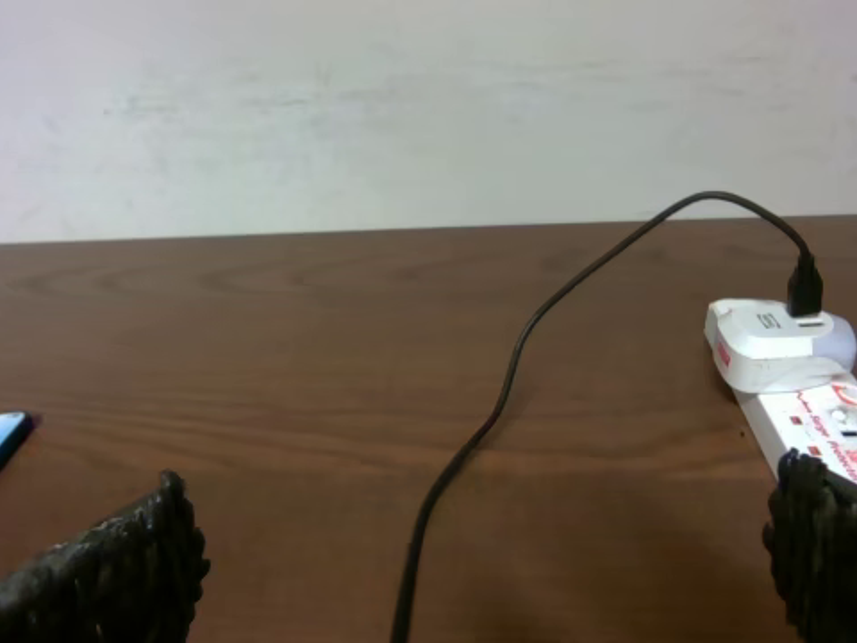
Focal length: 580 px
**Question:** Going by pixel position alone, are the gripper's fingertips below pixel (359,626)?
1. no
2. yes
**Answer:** 1.

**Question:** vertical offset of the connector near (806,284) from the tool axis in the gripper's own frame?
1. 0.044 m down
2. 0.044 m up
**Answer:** 1.

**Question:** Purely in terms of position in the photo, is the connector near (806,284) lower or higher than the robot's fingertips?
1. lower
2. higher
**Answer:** 2.

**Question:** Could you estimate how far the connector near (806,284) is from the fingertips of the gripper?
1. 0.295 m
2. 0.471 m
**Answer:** 1.

